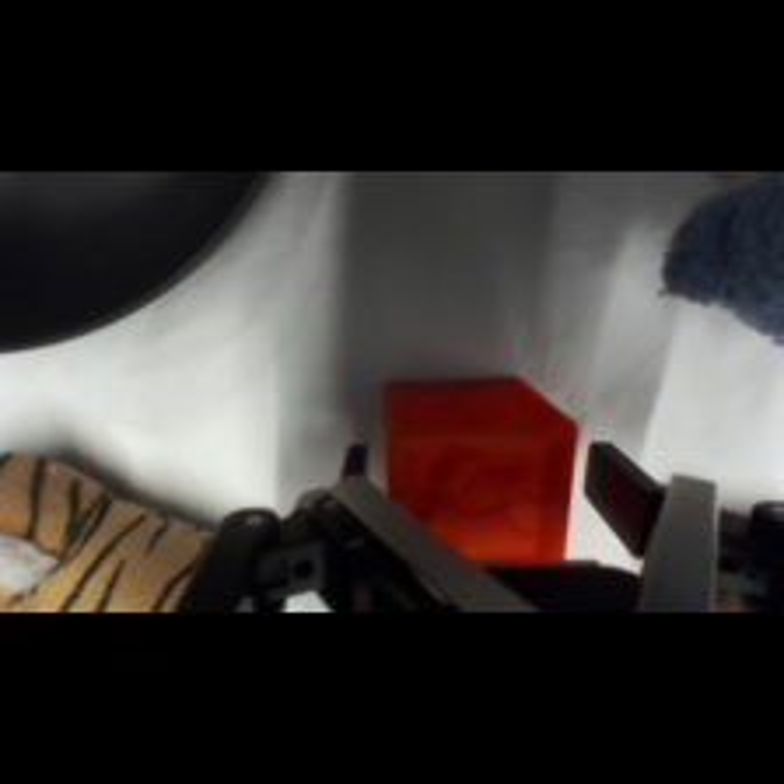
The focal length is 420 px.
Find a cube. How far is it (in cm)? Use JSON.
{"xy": [481, 467], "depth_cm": 12.6}
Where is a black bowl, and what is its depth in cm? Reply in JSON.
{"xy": [96, 246], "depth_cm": 13.6}
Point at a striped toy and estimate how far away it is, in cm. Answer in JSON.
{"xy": [89, 526], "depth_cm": 14.7}
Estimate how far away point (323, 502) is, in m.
0.106
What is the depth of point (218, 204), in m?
0.117
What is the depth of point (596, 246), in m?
0.157
